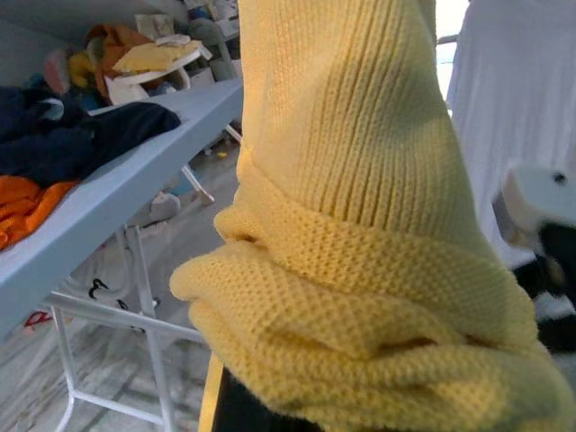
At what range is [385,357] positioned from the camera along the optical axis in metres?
0.066

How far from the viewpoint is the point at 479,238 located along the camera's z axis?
0.237ft

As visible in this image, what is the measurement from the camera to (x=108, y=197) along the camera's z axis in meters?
0.428

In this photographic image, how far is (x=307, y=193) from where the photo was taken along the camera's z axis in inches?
2.37

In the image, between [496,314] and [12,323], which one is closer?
[496,314]

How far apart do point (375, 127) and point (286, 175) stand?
1.7cm

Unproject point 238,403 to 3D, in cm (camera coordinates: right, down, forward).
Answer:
(-1.1, 3.9, 7.4)

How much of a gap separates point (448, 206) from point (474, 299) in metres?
0.020

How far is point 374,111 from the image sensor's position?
0.060 m

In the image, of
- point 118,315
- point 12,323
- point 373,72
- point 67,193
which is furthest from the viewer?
point 118,315

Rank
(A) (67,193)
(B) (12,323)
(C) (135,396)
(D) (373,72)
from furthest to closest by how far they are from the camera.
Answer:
(C) (135,396), (A) (67,193), (B) (12,323), (D) (373,72)

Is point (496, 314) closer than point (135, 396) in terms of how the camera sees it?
Yes

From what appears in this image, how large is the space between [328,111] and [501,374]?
0.191 feet

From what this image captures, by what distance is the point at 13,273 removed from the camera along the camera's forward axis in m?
0.336

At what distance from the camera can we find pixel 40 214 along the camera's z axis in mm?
411

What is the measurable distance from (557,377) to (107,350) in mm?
1372

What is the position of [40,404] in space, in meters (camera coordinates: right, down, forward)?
(-0.764, 0.579, 1.103)

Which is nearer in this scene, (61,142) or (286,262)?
(286,262)

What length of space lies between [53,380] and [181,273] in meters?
1.410

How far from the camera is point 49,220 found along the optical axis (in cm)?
40.6

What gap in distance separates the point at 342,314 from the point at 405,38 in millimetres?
48

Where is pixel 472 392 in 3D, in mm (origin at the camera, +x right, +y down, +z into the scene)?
(34, 33, 66)

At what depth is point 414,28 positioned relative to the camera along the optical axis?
60 millimetres
